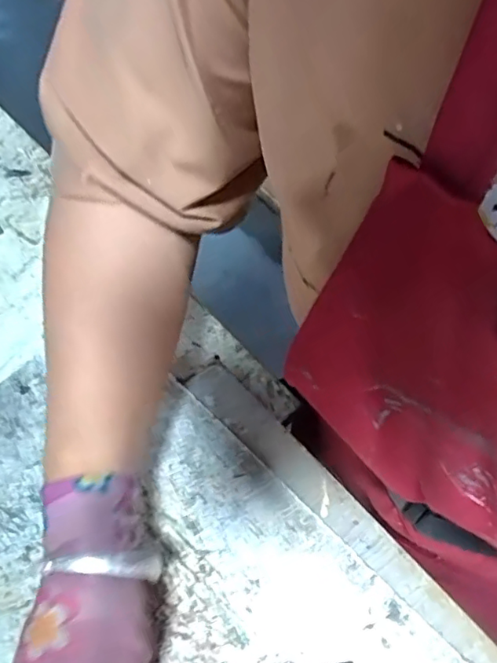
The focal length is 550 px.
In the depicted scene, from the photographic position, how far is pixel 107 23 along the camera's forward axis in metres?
0.26

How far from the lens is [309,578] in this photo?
34.2 centimetres

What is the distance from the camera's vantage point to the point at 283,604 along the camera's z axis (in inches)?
13.16

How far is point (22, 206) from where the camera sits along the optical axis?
1.767 ft

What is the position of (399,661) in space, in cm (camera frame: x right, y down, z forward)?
(9.7, 21.3, 31.1)

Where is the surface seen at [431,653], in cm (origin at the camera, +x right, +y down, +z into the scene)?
(11.9, 21.0, 31.3)

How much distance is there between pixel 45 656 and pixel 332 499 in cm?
21.3

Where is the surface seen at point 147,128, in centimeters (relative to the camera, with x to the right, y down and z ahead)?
(-4.2, -8.0, 26.9)

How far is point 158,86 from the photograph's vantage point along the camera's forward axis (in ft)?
0.85

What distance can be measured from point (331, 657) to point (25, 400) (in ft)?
0.94

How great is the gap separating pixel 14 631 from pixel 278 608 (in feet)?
0.56

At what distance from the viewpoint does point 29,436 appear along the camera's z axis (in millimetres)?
403

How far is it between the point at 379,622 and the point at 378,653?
0.78 inches

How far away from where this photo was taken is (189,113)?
25.9 centimetres

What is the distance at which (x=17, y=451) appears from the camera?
1.300ft

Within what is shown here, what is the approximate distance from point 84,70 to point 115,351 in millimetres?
120

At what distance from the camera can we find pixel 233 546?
35.4 centimetres
